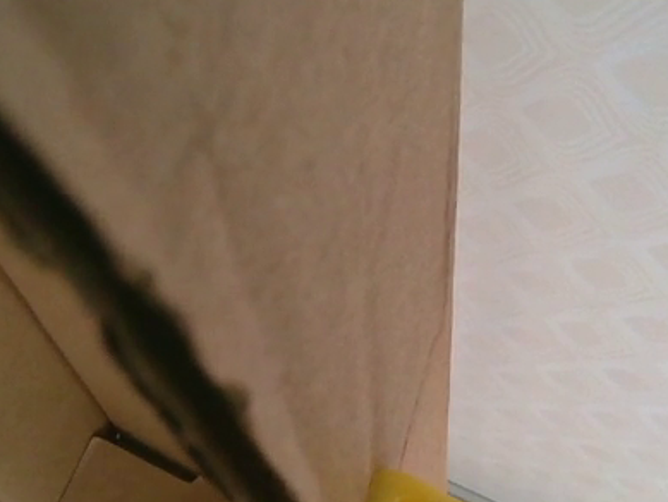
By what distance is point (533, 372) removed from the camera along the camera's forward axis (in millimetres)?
476

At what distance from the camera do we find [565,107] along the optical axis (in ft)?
0.965

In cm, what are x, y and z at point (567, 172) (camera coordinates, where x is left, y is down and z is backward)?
(-11.2, -3.7, -32.1)

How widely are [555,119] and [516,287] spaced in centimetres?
13.8

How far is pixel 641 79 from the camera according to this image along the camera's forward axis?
0.869 ft

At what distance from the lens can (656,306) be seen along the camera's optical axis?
0.354 meters

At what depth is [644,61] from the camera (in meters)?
0.258

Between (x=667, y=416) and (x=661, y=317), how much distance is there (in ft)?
0.351

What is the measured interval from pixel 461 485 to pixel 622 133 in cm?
56.6

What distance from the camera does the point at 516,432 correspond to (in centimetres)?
56.9

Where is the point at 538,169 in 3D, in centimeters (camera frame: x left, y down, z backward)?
(-10.0, -3.9, -32.9)

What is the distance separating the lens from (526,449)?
587 millimetres

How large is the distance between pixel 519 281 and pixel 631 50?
0.174 m

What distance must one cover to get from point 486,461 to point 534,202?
0.392 m

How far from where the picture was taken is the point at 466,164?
1.168 ft

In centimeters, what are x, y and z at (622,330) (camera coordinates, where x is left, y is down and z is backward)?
(-16.9, 4.7, -38.5)

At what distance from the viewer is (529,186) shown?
34.2cm

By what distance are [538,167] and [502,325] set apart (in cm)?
15.6
